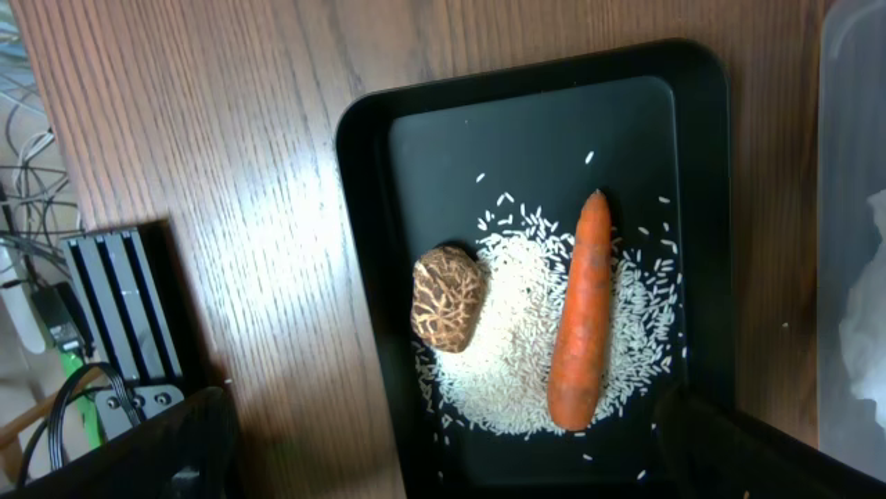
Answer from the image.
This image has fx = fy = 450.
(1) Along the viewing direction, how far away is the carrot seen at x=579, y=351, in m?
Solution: The carrot seen at x=579, y=351 sits about 0.251 m away.
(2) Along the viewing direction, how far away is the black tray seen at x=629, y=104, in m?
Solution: The black tray seen at x=629, y=104 sits about 0.239 m away.
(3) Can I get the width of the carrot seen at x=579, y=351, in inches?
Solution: Looks like 1.0 in.
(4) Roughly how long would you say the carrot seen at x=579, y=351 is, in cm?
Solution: It measures roughly 13.3 cm.
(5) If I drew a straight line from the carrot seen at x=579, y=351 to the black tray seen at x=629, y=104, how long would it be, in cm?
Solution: Estimated: 13.7 cm.
